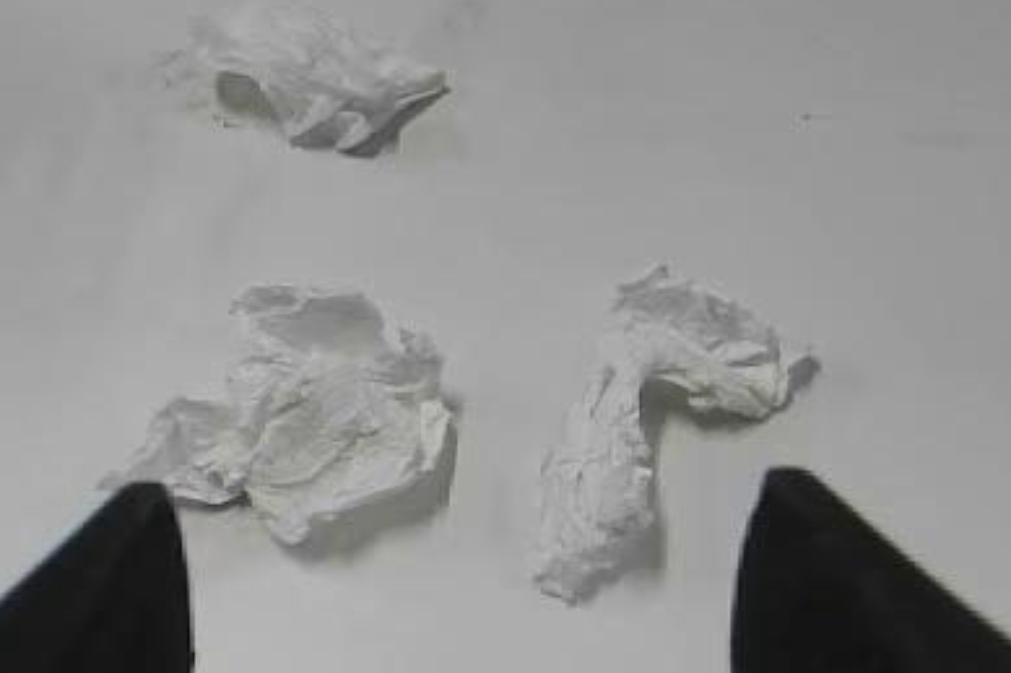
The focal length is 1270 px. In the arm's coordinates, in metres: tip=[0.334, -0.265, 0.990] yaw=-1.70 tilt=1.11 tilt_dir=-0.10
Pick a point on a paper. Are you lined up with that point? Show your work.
Paper: at (682, 336)
Where the gripper would land if lowered straight down: below the picture
Gap right in the picture ≈ 0.062 m
Gap up in the picture ≈ 0.194 m
Picture right, in the arm's axes = (cos(yaw), sin(yaw)) = (cos(-1.70), sin(-1.70)) = (-0.129, -0.992)
Picture up, in the arm's axes = (-sin(yaw), cos(yaw)) = (0.992, -0.129)
Move = gap right * picture right + gap up * picture up = 0.062 * (-0.129, -0.992) + 0.194 * (0.992, -0.129) = (0.184, -0.087) m
New position = tip + move = (0.334, -0.265) + (0.184, -0.087) = (0.518, -0.352) m
Distance to move = sqrt(0.184^2 + (-0.087)^2) = 0.204 m
Lined up (within 0.02 m)? 0.204 >= 0.02, so no
